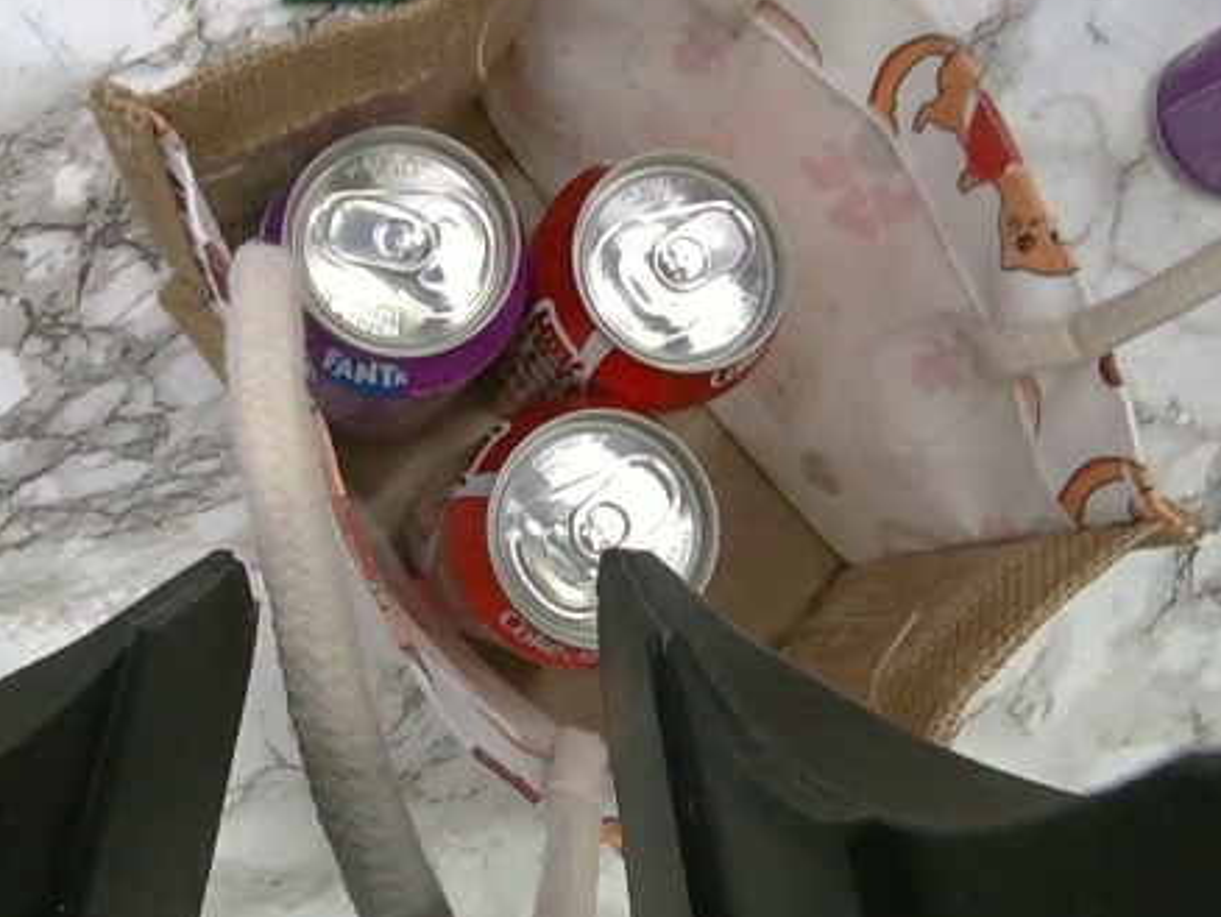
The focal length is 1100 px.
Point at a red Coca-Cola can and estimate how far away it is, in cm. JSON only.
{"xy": [662, 249], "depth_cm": 25.5}
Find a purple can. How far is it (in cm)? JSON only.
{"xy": [400, 227], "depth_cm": 24.7}
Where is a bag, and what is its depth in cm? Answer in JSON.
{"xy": [926, 466], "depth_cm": 28.7}
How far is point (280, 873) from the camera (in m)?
0.333
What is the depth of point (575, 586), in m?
0.242
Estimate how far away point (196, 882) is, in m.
0.122
